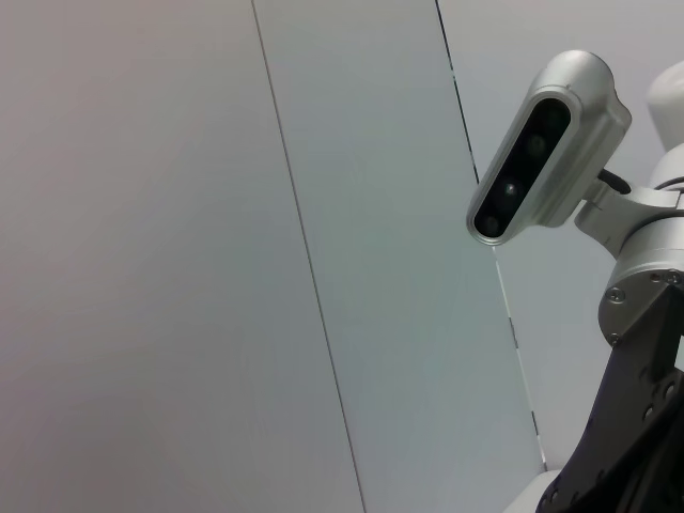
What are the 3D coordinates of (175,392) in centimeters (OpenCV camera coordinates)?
(-11.5, 9.7, 47.3)

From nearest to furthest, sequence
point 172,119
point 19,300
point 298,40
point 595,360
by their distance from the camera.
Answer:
point 19,300 → point 172,119 → point 298,40 → point 595,360

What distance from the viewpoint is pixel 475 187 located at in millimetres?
912

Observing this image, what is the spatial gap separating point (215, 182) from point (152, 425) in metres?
0.199

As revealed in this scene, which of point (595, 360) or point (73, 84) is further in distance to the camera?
point (595, 360)

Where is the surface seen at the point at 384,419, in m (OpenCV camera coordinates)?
(0.050, 0.163, 0.662)

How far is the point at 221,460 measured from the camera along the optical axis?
1.626 feet

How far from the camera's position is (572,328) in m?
0.872

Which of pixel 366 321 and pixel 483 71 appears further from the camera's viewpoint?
pixel 483 71

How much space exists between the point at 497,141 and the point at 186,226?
0.530m

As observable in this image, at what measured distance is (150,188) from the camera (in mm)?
484

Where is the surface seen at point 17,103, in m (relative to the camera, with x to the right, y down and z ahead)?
(-0.201, -0.099, 0.417)

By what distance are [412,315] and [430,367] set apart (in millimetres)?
65

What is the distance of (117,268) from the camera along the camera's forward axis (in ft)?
1.485

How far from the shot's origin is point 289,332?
0.574m

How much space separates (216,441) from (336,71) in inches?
15.86

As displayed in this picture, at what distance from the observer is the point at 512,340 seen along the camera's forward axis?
923 mm

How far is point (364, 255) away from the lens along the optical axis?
683 mm

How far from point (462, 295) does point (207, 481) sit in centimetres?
45.0

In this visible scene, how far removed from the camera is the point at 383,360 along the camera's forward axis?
0.678m

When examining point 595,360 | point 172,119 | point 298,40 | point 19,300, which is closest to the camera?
point 19,300

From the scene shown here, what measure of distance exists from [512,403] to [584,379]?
3.87 inches

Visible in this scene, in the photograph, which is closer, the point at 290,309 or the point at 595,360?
the point at 290,309
